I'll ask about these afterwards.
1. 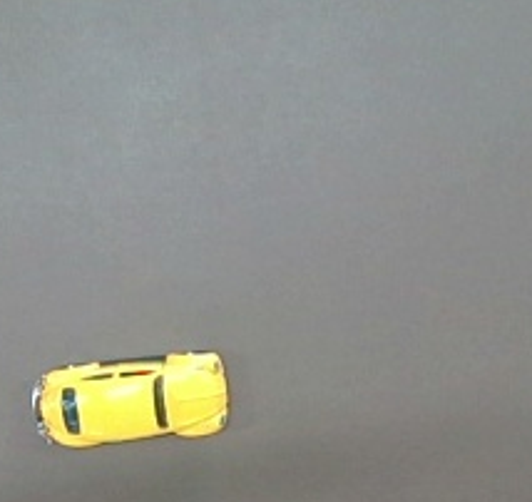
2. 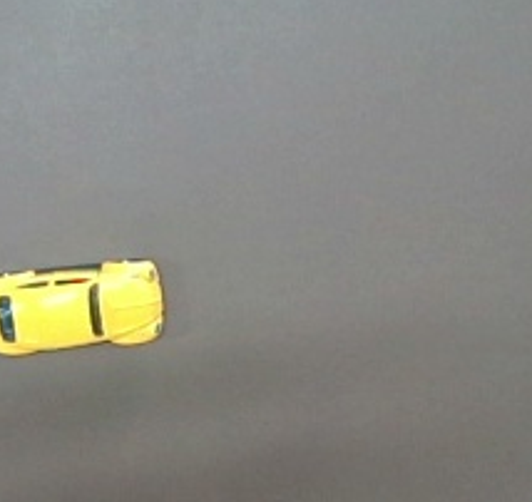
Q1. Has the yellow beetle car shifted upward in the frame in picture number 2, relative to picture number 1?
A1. yes

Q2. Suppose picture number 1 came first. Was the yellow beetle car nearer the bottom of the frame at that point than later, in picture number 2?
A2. yes

